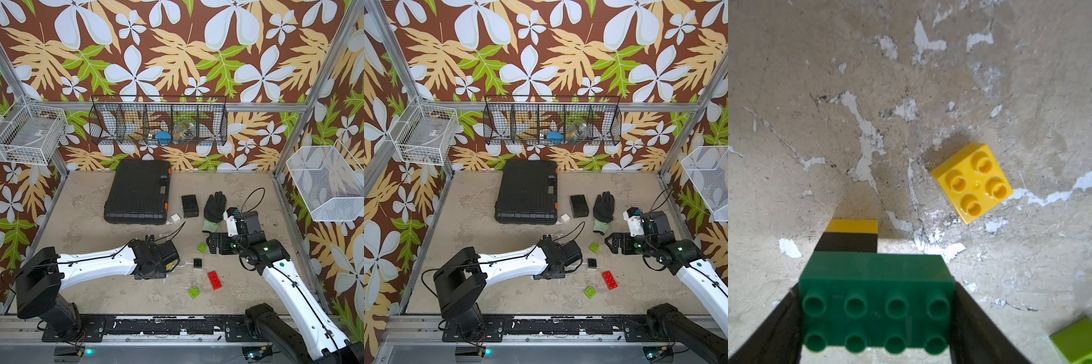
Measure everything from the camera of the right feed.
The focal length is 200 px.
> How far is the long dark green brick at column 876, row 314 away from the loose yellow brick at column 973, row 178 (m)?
0.080
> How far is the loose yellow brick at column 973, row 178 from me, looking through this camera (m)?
0.119
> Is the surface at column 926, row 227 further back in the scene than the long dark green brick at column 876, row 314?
Yes.
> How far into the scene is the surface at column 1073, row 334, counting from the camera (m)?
0.170
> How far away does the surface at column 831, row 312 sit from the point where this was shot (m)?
0.077
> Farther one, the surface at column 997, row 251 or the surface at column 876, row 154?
surface at column 997, row 251
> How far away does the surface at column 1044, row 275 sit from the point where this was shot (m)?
0.163
